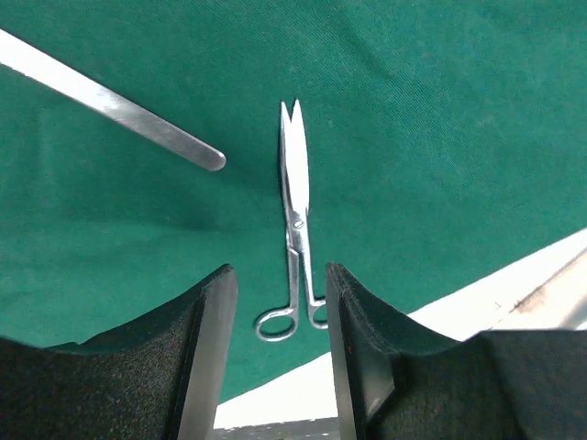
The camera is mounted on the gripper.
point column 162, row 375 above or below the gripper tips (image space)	below
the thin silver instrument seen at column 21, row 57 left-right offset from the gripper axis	left 7.3 cm
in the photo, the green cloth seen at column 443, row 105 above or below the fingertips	above
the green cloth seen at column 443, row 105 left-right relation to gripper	right
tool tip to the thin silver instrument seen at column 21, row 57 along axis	2.3 cm
